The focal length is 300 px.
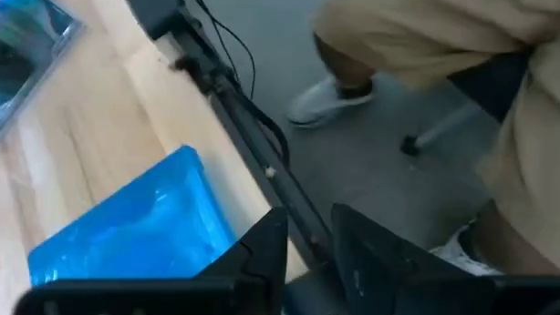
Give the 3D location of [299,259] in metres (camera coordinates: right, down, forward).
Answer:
(0.011, 0.057, 0.163)

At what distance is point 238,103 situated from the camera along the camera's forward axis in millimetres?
194

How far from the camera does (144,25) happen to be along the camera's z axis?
16.8 cm

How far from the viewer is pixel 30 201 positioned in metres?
0.229

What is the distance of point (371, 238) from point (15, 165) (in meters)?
0.297

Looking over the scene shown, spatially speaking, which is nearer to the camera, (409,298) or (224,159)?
(409,298)

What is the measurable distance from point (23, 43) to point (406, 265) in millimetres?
352

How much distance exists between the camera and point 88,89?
0.787 feet

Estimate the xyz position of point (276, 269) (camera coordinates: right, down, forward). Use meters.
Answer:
(-0.001, 0.027, 0.071)

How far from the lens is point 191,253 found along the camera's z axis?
0.155 metres

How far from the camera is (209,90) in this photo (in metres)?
0.201

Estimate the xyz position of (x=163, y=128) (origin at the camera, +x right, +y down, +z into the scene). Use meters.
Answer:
(-0.082, -0.020, 0.208)

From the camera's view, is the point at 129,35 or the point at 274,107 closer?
the point at 129,35

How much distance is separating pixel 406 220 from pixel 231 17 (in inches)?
37.07

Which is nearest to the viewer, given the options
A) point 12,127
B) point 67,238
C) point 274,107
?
point 67,238

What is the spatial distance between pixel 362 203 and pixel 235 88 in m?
0.715

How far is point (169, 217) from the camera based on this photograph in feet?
0.540

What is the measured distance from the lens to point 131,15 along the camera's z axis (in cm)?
24.5

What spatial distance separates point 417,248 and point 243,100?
0.147 metres

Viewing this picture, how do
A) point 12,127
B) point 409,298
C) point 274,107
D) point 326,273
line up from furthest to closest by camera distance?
point 274,107, point 12,127, point 326,273, point 409,298

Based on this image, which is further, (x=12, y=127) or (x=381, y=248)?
(x=12, y=127)

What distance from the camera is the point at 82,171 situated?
0.221 meters
